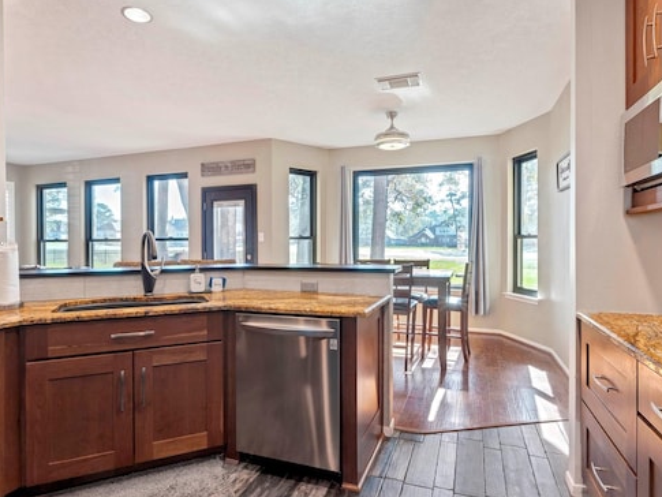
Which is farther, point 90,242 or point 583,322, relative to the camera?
point 90,242

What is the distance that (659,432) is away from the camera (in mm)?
1152

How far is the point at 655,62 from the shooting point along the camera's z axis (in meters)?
1.56

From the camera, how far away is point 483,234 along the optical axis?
16.9 feet

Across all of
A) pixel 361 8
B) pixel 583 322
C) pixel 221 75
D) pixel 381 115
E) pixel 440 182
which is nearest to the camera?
pixel 583 322

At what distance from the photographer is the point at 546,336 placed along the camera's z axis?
14.5ft

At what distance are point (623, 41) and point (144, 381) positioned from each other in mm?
2746

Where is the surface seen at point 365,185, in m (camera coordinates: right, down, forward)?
(0.49, -0.92, 5.89)

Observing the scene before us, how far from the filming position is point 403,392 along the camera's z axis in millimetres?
3366

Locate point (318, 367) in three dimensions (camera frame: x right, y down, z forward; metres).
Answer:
(-0.06, 0.59, 2.00)

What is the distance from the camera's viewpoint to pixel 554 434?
2.61m

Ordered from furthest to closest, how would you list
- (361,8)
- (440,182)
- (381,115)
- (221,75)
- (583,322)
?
(440,182) > (381,115) > (221,75) > (361,8) > (583,322)

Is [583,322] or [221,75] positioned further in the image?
[221,75]

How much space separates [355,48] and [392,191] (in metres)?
3.12

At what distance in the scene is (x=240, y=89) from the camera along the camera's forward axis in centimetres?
353

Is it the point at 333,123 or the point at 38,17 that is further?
the point at 333,123

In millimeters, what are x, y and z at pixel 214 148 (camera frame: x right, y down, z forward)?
(-1627, -1402, 5593)

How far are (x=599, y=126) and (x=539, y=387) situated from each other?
2.39 meters

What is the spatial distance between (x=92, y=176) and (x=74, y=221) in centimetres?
80

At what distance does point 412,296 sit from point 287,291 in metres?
1.79

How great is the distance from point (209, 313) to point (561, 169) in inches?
133

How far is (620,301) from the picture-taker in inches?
73.7

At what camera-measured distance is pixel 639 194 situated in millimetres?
1772
